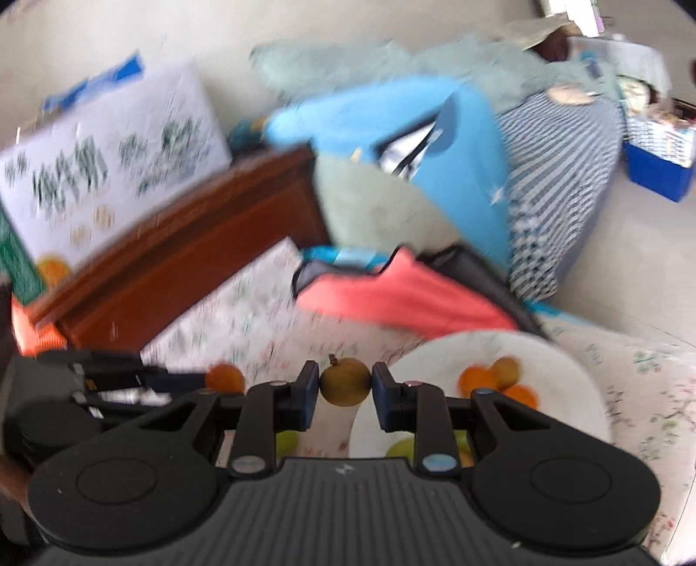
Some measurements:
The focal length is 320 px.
Tell me how far into the scene pixel (172, 377) sits, measured from the camera. Answer in a sentence.
From where the picture was taken, pixel (172, 377) is about 191 millimetres away.

What distance is there between pixel (172, 377) and pixel (202, 182)? Answer in a sentence.
Pixel (172, 377) and pixel (202, 182) sit about 346 millimetres from each other.

Of pixel (305, 117) and pixel (495, 66), which lies nearer to the camera? Answer in a sentence.
Checking pixel (305, 117) against pixel (495, 66), the one with less depth is pixel (305, 117).

Pixel (513, 262) nearer to the lens than pixel (202, 182)? (Y/N)
Y

Give the depth of pixel (162, 97) relative to the camera. Answer in a sentence.
The scene depth at pixel (162, 97) is 357 millimetres.

Tell me how far it is between pixel (495, 66) and pixel (513, 262). Answer in a sentence.
The vector from pixel (495, 66) to pixel (513, 262) has a length of 1123 millimetres.

